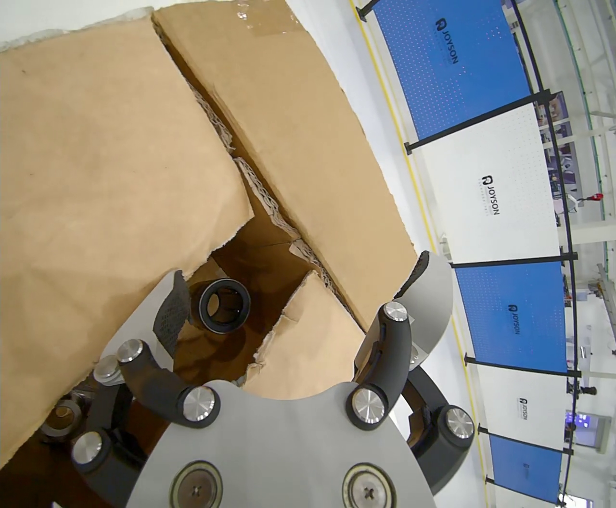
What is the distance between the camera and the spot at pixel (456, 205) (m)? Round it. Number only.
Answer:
2.25
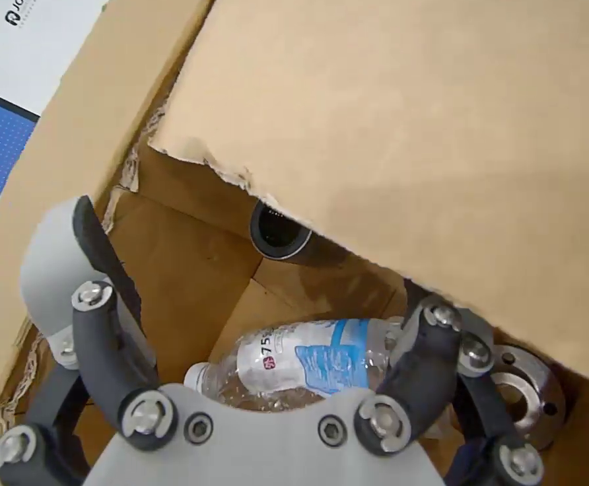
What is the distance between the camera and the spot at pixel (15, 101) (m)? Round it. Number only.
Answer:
1.86
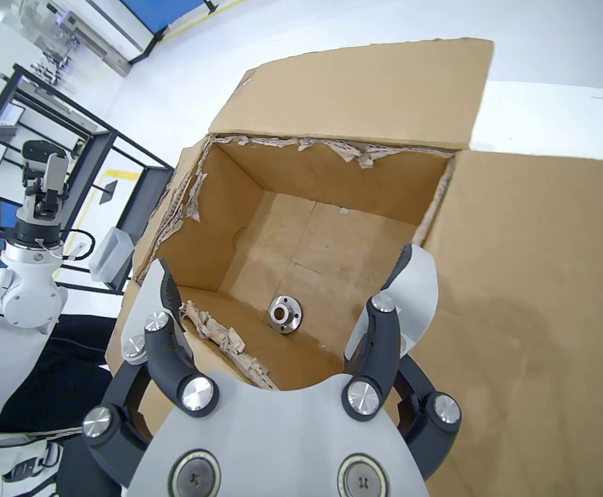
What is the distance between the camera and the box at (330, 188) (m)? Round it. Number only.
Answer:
0.31
